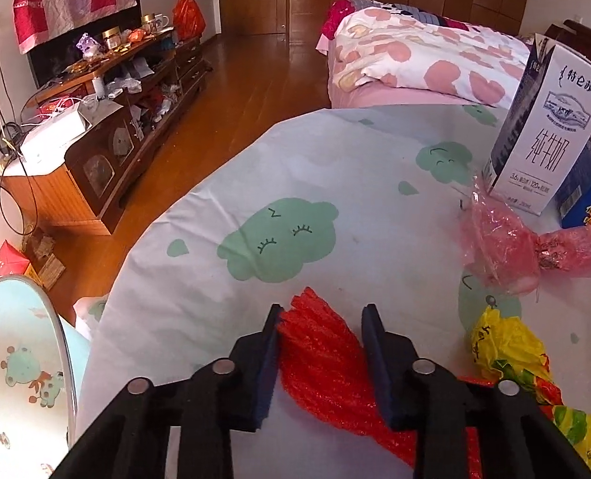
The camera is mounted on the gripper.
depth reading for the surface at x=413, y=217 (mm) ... 165
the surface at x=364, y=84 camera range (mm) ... 658
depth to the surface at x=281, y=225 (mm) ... 159
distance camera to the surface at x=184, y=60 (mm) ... 1436
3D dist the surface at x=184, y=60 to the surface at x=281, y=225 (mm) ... 1816
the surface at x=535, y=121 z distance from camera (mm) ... 125
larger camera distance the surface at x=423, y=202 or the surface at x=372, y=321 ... surface at x=423, y=202
